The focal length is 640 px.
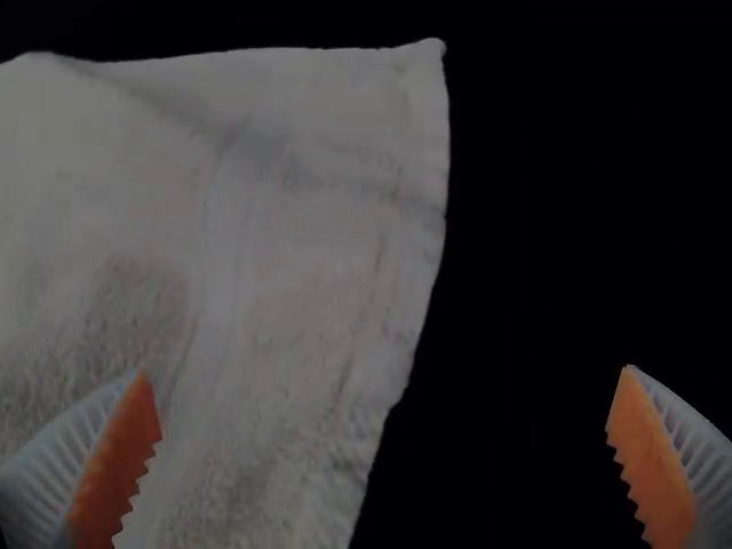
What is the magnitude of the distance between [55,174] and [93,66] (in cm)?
6.2

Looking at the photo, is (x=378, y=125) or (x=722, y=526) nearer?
(x=722, y=526)

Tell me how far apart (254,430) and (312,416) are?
0.02 meters

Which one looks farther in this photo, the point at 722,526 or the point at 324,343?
the point at 324,343

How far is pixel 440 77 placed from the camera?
236mm

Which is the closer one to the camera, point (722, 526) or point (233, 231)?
point (722, 526)

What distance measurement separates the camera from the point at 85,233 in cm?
22.7

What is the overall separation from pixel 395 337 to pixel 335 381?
2.3 centimetres

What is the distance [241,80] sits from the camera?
0.25 m

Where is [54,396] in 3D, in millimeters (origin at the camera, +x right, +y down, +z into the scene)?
(-115, 39, 197)

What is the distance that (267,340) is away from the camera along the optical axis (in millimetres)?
203

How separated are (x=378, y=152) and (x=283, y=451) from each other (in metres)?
0.11

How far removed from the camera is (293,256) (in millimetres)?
210

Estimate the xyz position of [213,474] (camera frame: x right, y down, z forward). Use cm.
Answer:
(-5.0, 5.8, 18.3)

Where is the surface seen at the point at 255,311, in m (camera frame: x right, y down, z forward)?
(-0.039, 0.008, 0.207)

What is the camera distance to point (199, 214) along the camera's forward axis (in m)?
0.22

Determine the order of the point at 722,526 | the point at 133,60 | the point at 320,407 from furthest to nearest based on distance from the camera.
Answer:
the point at 133,60 > the point at 320,407 > the point at 722,526

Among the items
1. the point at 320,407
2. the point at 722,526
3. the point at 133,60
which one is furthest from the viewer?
the point at 133,60

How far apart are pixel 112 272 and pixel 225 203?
51 mm

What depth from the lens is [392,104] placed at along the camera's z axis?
9.28 inches

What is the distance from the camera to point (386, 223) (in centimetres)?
21.0

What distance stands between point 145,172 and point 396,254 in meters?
0.11

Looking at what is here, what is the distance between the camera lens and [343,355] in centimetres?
19.6
